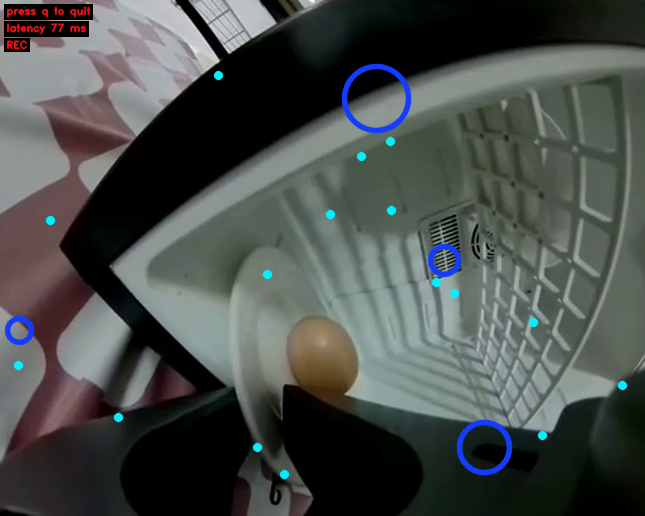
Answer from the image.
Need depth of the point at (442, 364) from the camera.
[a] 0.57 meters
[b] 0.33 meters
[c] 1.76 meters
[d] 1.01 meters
b
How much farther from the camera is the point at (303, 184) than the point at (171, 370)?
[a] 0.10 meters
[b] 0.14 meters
b
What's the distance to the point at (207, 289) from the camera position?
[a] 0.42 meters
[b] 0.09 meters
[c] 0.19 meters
b
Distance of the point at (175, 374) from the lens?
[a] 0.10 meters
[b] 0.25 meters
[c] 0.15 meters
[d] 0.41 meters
a
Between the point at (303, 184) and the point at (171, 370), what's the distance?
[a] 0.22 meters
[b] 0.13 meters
a
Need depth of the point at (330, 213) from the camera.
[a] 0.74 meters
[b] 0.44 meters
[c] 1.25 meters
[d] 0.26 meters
d
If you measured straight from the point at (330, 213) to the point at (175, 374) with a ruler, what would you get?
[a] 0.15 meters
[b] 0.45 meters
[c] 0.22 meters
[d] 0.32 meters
c
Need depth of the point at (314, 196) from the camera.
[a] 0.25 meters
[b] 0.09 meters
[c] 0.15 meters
a
